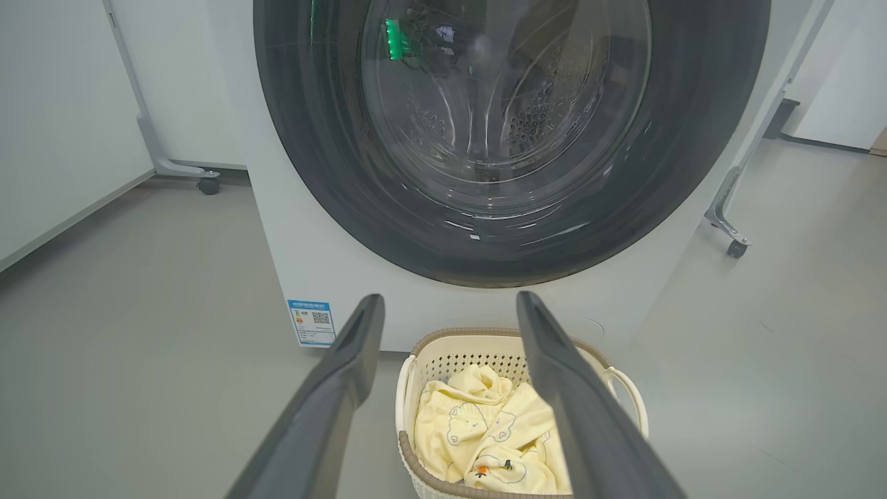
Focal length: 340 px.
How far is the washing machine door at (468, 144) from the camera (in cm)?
34.1
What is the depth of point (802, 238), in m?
1.134
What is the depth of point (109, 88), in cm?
81.4
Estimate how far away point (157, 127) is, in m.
0.949
